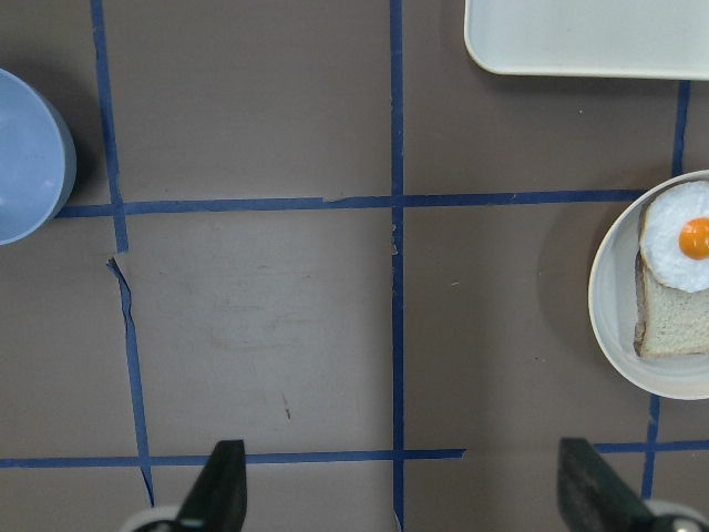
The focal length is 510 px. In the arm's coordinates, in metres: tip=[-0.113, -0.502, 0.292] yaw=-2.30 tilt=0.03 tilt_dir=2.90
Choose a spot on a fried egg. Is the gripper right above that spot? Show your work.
Fried egg: at (676, 227)
Spot straight below the gripper: (369, 286)
Offset right in the image ≈ 0.255 m
Offset up in the image ≈ 0.047 m
Image right, in the arm's axes = (cos(yaw), sin(yaw)) = (cos(-2.30), sin(-2.30)) = (-0.666, -0.746)
Image up, in the arm's axes = (-sin(yaw), cos(yaw)) = (0.746, -0.666)
Move = offset right × image right + offset up × image up = 0.255 × (-0.666, -0.746) + 0.047 × (0.746, -0.666) = (-0.135, -0.222) m
Goal = tip + move = (-0.113, -0.502) + (-0.135, -0.222) = (-0.248, -0.724) m
Length of the move = √((-0.135)² + (-0.222)²) = 0.260 m
Lined up (within 0.02 m)? 0.260 ≥ 0.02, so no
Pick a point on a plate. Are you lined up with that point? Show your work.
Plate: at (678, 377)
Spot straight below the gripper: (369, 286)
Offset right in the image ≈ 0.280 m
Offset up in the image ≈ -0.091 m
Image right, in the arm's axes = (cos(yaw), sin(yaw)) = (cos(-2.30), sin(-2.30)) = (-0.666, -0.746)
Image up, in the arm's axes = (-sin(yaw), cos(yaw)) = (0.746, -0.666)
Move = offset right × image right + offset up × image up = 0.280 × (-0.666, -0.746) + (-0.091) × (0.746, -0.666) = (-0.254, -0.148) m
Goal = tip + move = (-0.113, -0.502) + (-0.254, -0.148) = (-0.367, -0.650) m
Length of the move = √((-0.254)² + (-0.148)²) = 0.294 m
Lined up (within 0.02 m)? 0.294 ≥ 0.02, so no
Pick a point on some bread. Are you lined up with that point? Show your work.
Bread: at (672, 316)
Spot straight below the gripper: (369, 286)
Offset right in the image ≈ 0.264 m
Offset up in the image ≈ -0.032 m
Image right, in the arm's axes = (cos(yaw), sin(yaw)) = (cos(-2.30), sin(-2.30)) = (-0.666, -0.746)
Image up, in the arm's axes = (-sin(yaw), cos(yaw)) = (0.746, -0.666)
Move = offset right × image right + offset up × image up = 0.264 × (-0.666, -0.746) + (-0.032) × (0.746, -0.666) = (-0.200, -0.176) m
Goal = tip + move = (-0.113, -0.502) + (-0.200, -0.176) = (-0.313, -0.678) m
Length of the move = √((-0.200)² + (-0.176)²) = 0.266 m
Lined up (within 0.02 m)? 0.266 ≥ 0.02, so no
